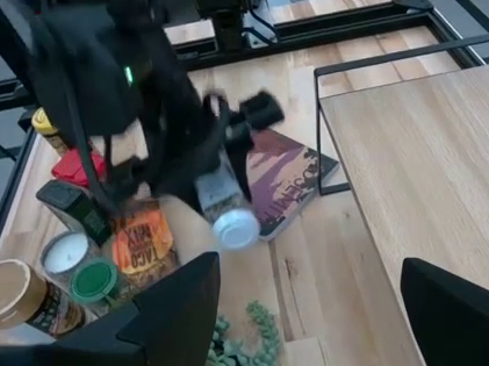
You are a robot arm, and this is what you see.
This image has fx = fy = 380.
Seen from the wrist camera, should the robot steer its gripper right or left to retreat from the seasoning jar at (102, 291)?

right

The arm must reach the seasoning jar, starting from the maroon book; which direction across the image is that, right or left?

left

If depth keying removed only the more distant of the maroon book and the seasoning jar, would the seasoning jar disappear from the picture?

no

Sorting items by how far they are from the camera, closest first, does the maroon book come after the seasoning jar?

yes

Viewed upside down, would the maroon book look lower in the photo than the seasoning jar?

yes

